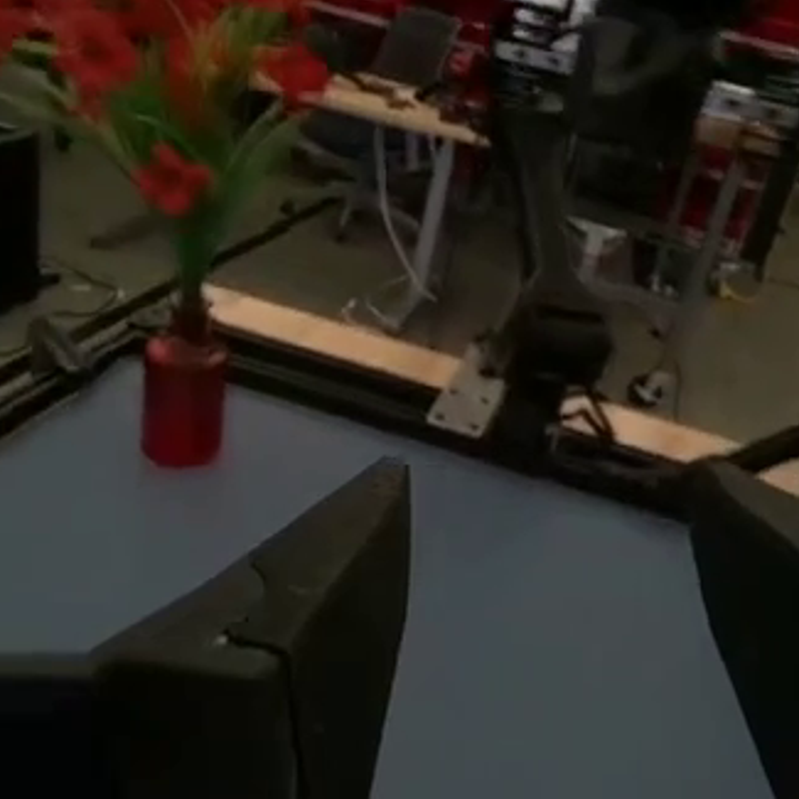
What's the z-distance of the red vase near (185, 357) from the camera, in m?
0.570 m, roughly.

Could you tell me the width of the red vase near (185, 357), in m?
I'd estimate 0.057 m.

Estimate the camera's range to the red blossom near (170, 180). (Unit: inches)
Estimated at 15.7 in.

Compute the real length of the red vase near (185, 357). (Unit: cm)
Approximately 10.0 cm.

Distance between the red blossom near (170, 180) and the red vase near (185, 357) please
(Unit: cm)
Around 20.2 cm, point to point.

